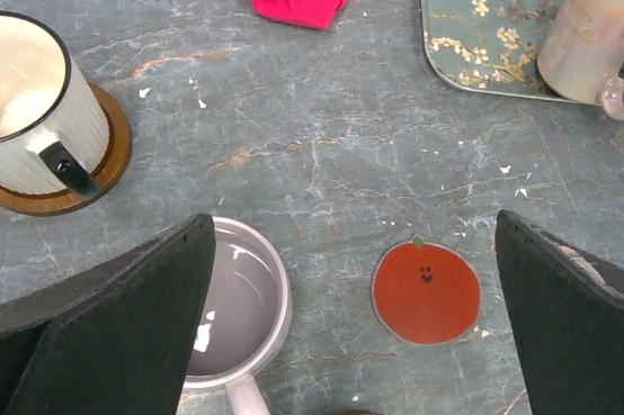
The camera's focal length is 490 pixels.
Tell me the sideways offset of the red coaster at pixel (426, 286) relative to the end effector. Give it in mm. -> right: 55 millimeters
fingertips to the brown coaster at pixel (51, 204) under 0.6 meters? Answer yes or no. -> yes
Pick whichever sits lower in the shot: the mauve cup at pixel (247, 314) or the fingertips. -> the mauve cup at pixel (247, 314)
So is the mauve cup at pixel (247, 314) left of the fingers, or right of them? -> left
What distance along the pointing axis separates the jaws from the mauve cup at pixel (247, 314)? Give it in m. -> 0.056 meters
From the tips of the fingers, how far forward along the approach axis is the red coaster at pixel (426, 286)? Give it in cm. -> 8.7 centimeters
